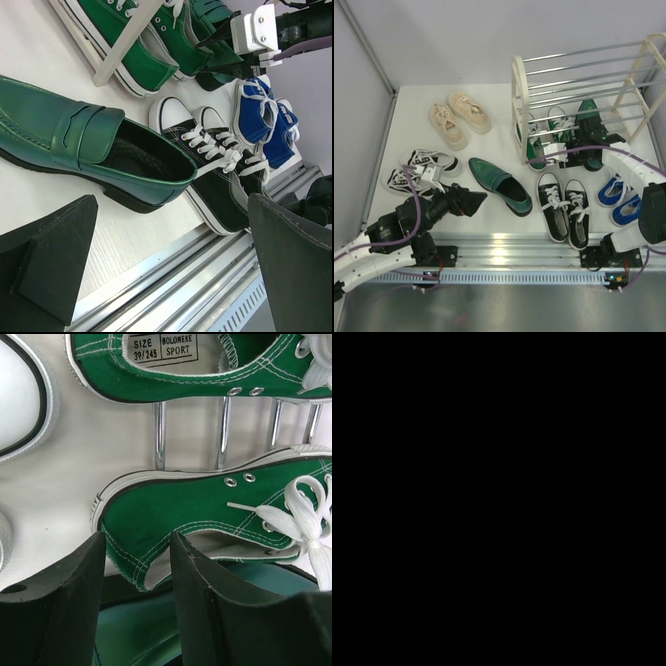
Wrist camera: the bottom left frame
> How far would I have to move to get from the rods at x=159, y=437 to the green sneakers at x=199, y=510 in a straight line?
0.085m
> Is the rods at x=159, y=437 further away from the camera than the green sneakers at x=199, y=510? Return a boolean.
true
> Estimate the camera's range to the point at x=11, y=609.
0.040m
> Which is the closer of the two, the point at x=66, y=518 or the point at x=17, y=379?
the point at x=17, y=379
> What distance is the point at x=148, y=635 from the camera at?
0.191m
